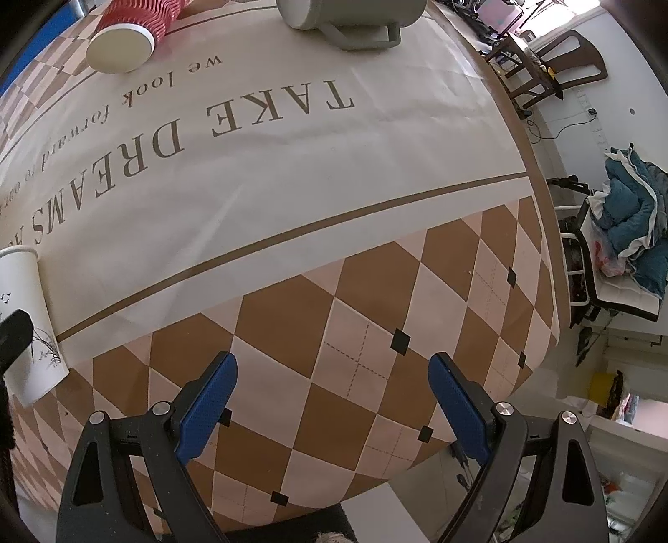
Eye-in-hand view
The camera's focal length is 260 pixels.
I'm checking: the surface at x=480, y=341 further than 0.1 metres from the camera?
yes

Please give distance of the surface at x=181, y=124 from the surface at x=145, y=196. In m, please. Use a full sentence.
The distance of the surface at x=181, y=124 from the surface at x=145, y=196 is about 0.052 metres.

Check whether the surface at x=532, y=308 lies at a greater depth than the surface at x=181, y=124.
yes

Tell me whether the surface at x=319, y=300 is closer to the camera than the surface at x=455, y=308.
yes

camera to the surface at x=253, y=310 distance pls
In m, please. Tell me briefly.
The scene depth at the surface at x=253, y=310 is 0.135 metres.

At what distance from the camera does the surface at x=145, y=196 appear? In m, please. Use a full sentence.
The z-distance from the camera to the surface at x=145, y=196 is 0.117 metres.

